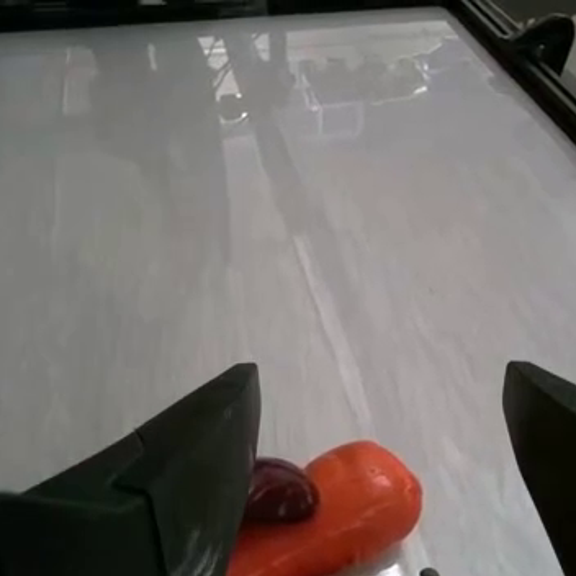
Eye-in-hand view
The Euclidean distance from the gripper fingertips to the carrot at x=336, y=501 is 10.1 cm.
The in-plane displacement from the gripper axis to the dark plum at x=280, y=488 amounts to 2.9 cm to the left and 6.9 cm down.
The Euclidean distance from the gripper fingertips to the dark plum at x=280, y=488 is 9.2 cm.
